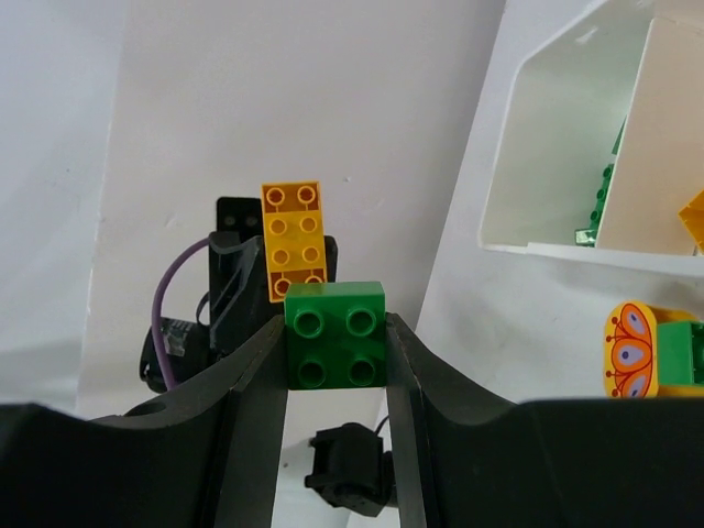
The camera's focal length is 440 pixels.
**Question:** farther from camera: the point at (604, 67) than the point at (389, 97)?
[1] No
[2] Yes
**Answer:** 1

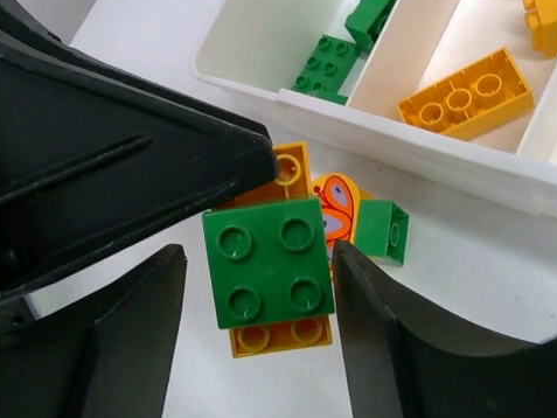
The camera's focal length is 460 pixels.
**Question:** farther from camera: the point at (285, 375) than the point at (541, 263)?
[1] Yes
[2] No
**Answer:** 1

